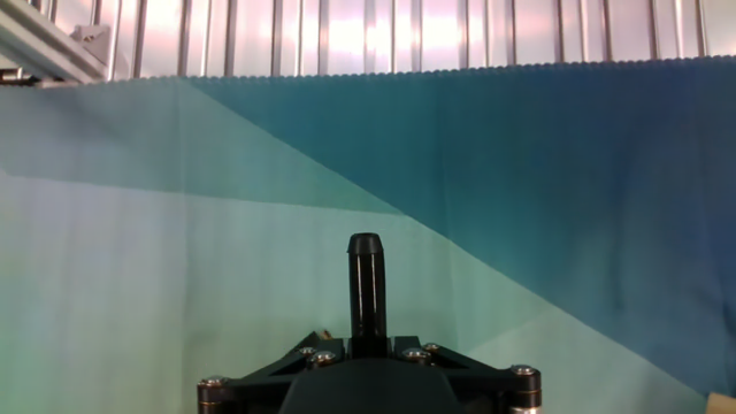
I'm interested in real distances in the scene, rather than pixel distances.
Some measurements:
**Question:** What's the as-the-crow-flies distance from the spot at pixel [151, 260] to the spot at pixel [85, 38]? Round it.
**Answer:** 20 centimetres

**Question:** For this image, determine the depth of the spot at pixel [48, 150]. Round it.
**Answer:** 43 centimetres

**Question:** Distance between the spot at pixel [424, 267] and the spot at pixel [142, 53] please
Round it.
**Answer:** 31 centimetres

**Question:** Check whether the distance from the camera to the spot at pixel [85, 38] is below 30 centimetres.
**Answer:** nope

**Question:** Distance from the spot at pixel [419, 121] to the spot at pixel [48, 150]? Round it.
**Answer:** 31 centimetres

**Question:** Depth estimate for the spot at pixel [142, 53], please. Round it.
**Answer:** 45 centimetres

